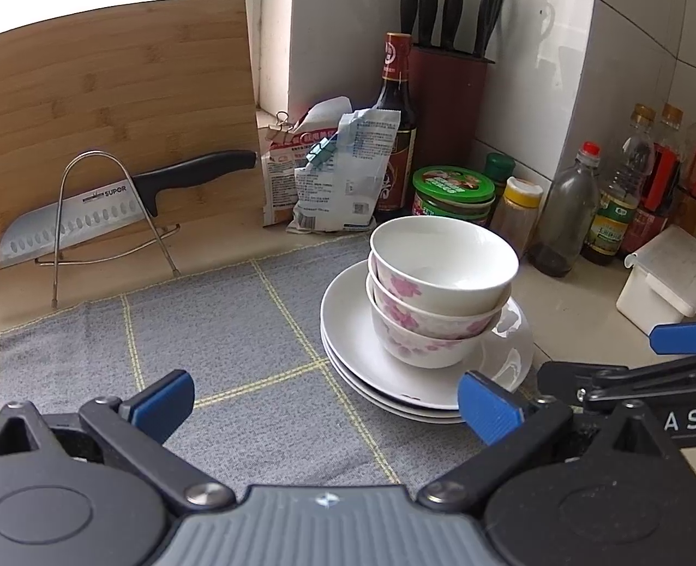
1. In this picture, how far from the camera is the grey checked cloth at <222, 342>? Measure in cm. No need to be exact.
roughly 35 centimetres
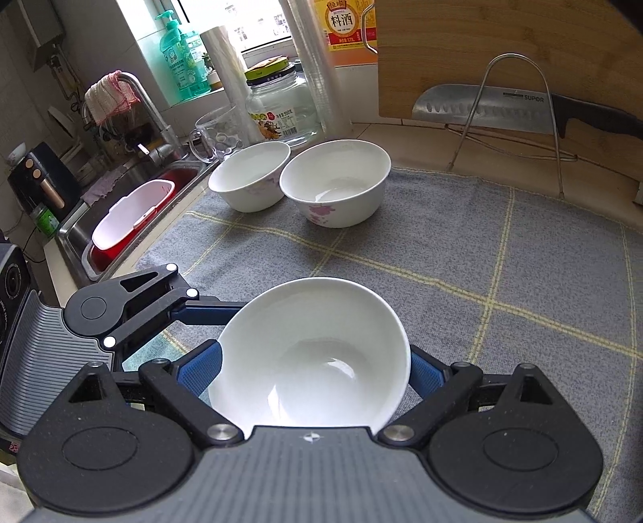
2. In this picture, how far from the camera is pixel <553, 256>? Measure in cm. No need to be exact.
roughly 20 centimetres
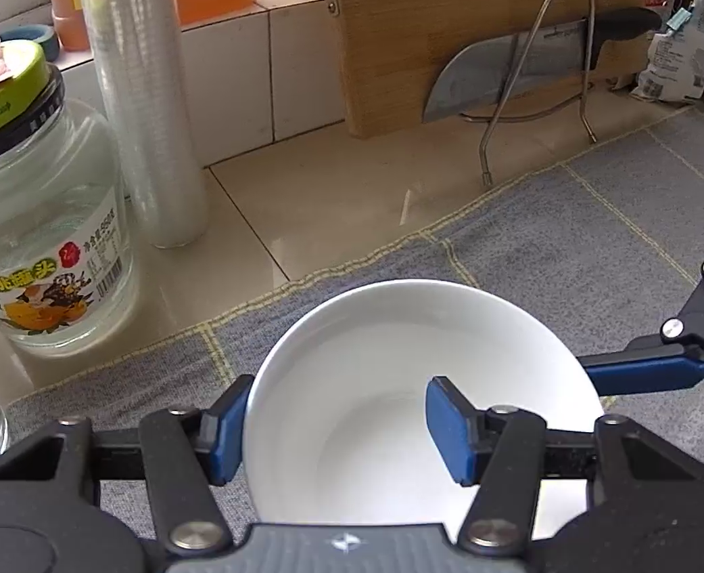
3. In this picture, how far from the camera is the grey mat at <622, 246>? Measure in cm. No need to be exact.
roughly 32 centimetres
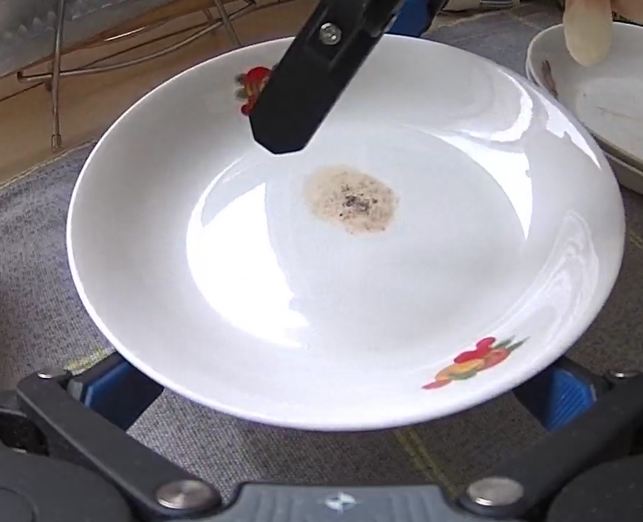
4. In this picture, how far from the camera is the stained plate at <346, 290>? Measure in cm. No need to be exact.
roughly 16 centimetres
